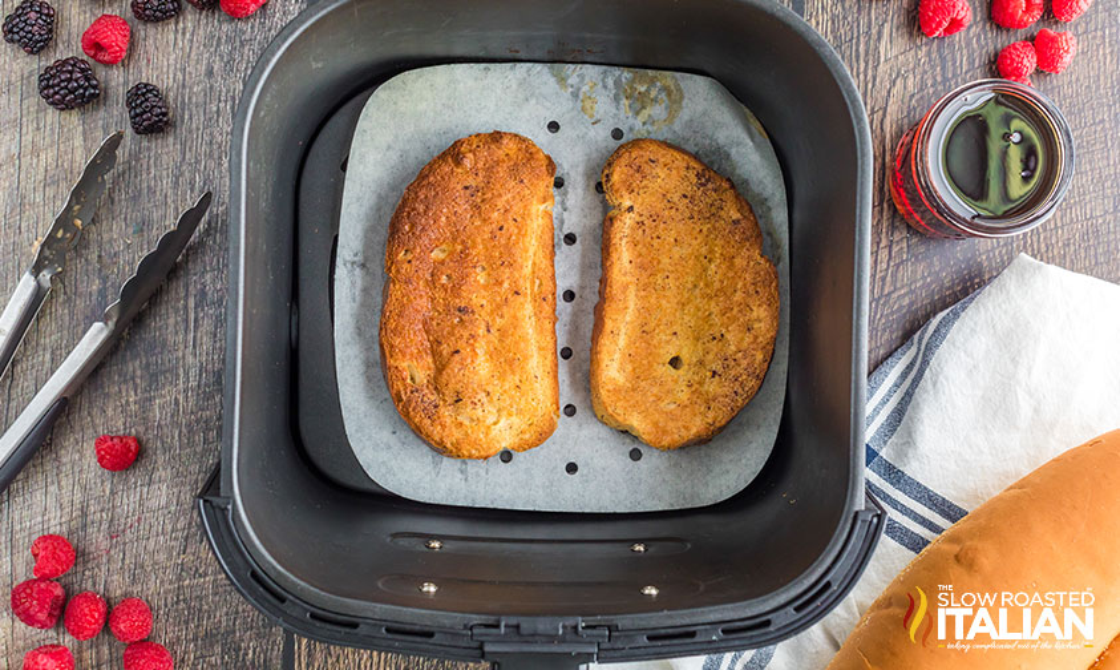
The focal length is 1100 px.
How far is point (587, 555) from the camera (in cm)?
45.0
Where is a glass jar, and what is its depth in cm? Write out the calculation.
Location: (983, 162)
Edges: (894, 200), (1068, 126)
Apparent size = √((1068 − 894)² + (200 − 126)²) = 189 px
True size ≈ 7.8 cm
Distance = focal length × true size / apparent size = 1100 × 7.8 / 189 = 45.4 cm
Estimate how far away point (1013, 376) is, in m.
0.464
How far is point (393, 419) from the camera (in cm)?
46.2
